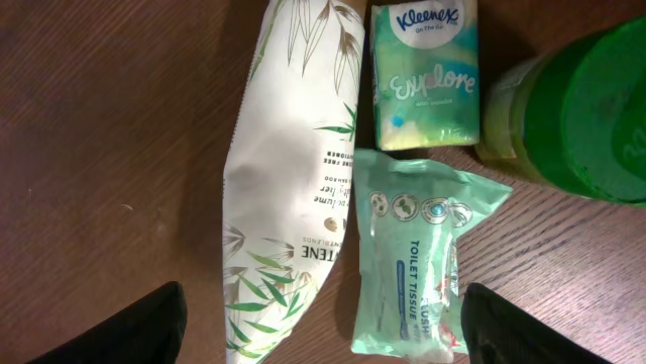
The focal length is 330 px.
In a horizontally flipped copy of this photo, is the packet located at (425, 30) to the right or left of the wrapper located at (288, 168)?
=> Left.
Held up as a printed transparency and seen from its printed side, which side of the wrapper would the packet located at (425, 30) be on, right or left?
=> Right.
